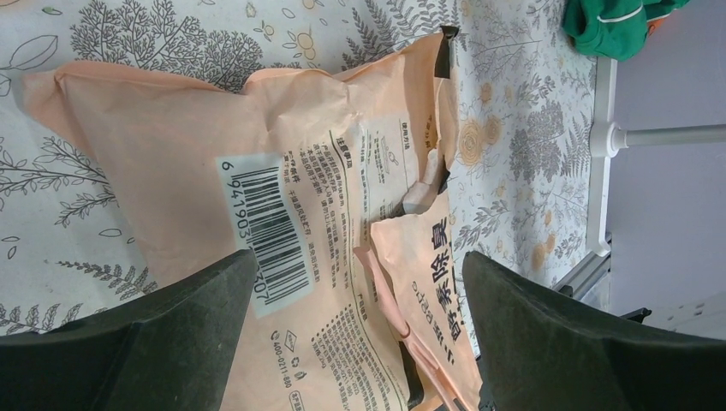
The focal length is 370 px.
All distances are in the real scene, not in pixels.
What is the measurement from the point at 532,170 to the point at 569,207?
140 millimetres

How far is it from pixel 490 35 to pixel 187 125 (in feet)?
1.06

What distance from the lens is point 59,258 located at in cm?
15.9

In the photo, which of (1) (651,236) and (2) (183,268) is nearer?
(2) (183,268)

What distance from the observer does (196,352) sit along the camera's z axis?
0.10m

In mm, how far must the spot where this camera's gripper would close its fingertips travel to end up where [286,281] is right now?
43

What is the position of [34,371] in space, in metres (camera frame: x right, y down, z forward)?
(-0.045, 0.022, 0.050)

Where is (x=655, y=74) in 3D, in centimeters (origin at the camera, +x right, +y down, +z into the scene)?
(46.9, -21.9, 58.6)

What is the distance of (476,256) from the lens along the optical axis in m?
0.14

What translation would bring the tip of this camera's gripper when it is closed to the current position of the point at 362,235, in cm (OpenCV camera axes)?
(0.1, -0.4, 7.0)

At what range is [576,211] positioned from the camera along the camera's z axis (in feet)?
1.85

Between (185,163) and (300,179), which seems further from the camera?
(300,179)

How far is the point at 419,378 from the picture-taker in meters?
0.25

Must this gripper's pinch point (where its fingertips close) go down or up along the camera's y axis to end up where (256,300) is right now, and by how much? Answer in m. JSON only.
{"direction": "down", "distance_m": 0.022}

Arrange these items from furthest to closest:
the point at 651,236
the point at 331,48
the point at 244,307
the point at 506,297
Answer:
the point at 651,236
the point at 331,48
the point at 244,307
the point at 506,297

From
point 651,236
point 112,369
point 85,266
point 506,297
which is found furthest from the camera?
point 651,236

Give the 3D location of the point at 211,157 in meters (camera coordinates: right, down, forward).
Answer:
(-0.065, -0.022, 0.155)

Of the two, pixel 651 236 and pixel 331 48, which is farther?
pixel 651 236

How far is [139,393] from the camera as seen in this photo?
7.2 centimetres

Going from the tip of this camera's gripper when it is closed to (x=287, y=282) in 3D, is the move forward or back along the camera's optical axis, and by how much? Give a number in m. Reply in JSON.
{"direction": "forward", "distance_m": 0.021}

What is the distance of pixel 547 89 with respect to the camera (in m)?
0.46

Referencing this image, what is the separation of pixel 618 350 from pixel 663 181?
0.73 metres

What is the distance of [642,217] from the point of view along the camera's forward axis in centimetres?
65.2

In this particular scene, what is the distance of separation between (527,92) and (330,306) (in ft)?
1.19

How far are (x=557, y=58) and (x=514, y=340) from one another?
0.48 m

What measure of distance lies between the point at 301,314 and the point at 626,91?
69.4 cm

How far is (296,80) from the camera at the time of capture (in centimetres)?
18.8
